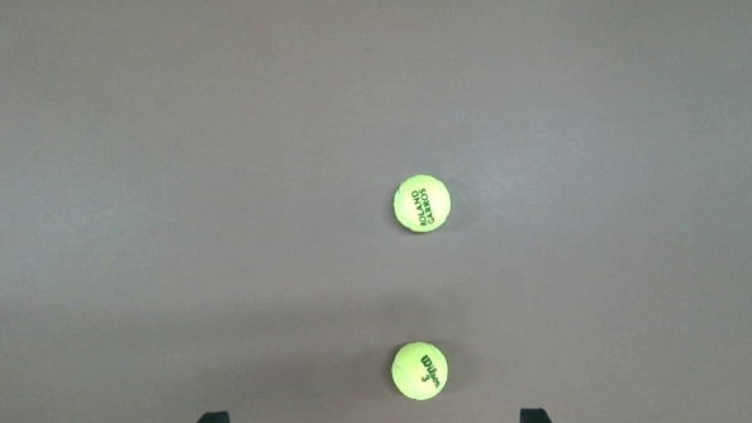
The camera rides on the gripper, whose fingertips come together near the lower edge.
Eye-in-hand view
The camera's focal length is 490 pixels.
The side-to-side move that centers the gripper on the fuzzy yellow-green tennis ball at [420, 364] is 29 mm to the right.
Ignoring sideways offset, the fuzzy yellow-green tennis ball at [420, 364] is ahead of the fingertips along the approach axis by 393 mm.
